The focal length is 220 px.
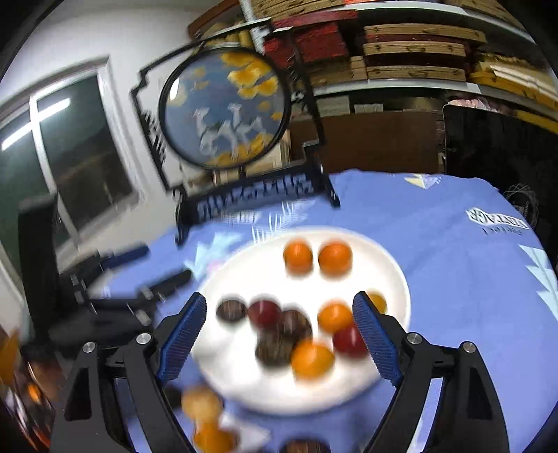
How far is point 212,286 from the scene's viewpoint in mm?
281

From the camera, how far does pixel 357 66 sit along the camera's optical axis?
75.0 cm

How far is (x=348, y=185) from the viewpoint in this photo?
51.4 cm

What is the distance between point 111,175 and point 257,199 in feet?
3.928

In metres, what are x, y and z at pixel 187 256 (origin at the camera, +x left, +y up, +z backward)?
(0.198, -0.041, -0.425)

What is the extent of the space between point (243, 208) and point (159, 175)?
234 millimetres

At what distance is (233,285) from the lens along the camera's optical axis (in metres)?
0.295

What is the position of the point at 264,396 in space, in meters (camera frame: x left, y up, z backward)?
(0.014, -0.142, -0.153)

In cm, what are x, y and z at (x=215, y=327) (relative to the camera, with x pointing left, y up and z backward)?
(7.9, -11.1, -23.9)

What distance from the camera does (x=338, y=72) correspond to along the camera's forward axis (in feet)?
2.676

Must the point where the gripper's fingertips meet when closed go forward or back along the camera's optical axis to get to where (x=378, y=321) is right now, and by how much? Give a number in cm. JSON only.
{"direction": "back", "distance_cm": 4.4}

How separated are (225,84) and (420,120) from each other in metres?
0.902

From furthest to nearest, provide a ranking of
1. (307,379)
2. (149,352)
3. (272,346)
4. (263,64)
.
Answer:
(263,64) > (272,346) > (307,379) > (149,352)

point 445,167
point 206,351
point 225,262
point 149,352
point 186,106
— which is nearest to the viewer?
point 149,352

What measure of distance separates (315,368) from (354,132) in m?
1.100

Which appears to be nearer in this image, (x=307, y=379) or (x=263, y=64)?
(x=307, y=379)

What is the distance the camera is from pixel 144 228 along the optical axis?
1.202 metres

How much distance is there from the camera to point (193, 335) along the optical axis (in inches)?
3.68

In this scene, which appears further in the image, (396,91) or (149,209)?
(149,209)

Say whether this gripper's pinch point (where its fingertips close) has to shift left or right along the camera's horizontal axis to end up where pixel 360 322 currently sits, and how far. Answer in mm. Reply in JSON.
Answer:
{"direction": "right", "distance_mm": 42}

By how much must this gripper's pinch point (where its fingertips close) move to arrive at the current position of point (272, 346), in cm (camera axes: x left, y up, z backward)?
(0.8, -6.3, -4.9)

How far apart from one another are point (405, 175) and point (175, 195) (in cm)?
60.0

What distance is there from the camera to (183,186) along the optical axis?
48.0 centimetres

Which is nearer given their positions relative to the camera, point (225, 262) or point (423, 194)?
point (225, 262)

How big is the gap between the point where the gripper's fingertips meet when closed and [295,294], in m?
0.142

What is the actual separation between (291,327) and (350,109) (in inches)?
44.97

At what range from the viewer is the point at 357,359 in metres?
0.162
